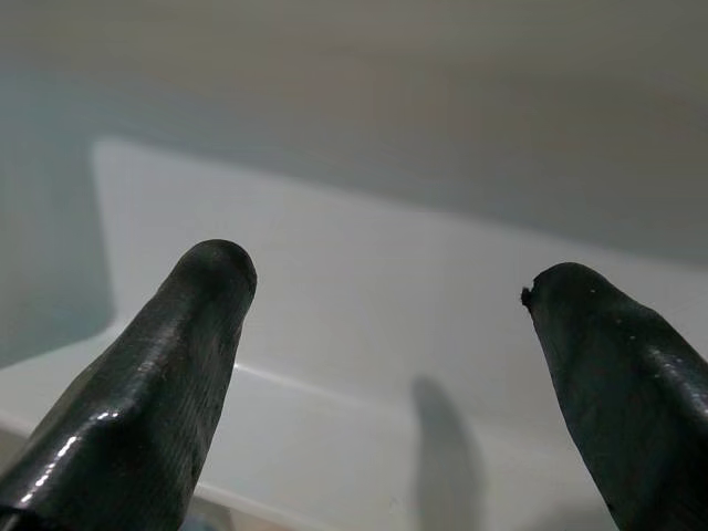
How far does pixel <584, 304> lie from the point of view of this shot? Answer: 79 millimetres
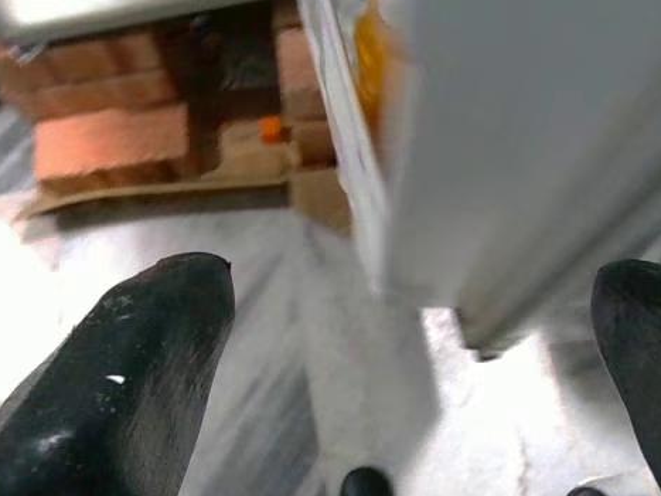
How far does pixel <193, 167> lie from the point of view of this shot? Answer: 813 millimetres
